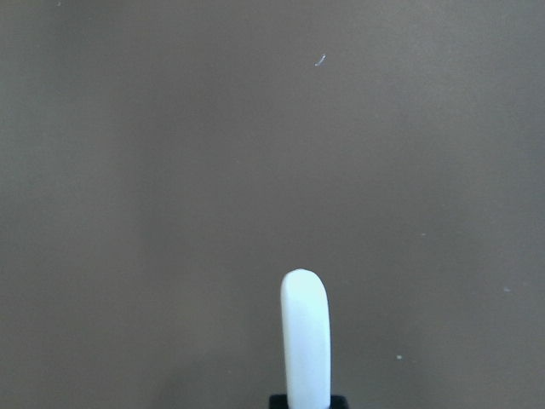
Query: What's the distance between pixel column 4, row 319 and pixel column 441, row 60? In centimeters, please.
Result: 39
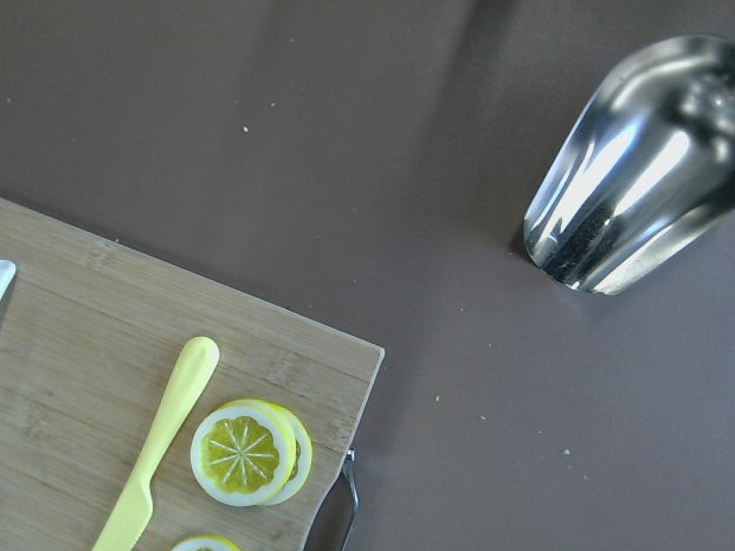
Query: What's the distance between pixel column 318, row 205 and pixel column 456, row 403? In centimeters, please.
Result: 15
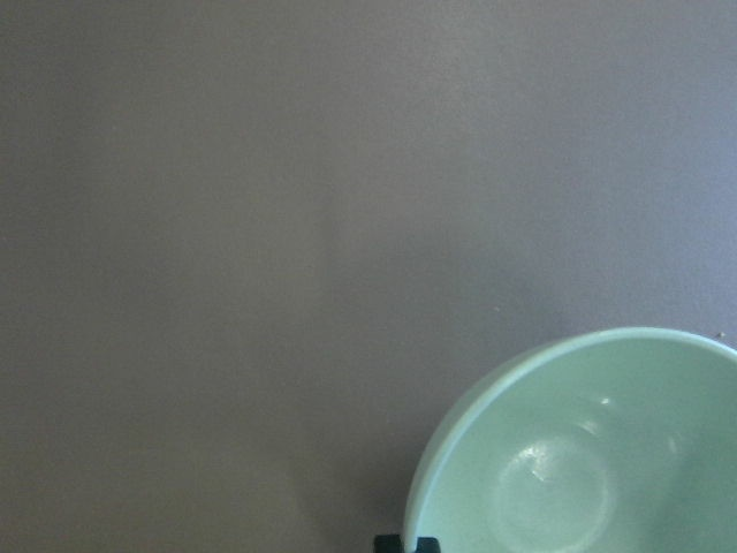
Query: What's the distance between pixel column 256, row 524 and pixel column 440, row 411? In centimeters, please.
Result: 8
